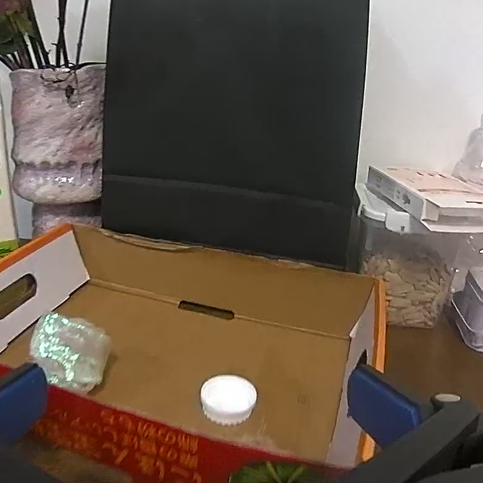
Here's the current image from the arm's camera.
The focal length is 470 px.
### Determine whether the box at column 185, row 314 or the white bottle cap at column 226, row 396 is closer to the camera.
the white bottle cap

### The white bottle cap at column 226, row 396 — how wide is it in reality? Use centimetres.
around 4 cm

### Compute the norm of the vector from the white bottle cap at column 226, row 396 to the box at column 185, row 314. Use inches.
around 6 in

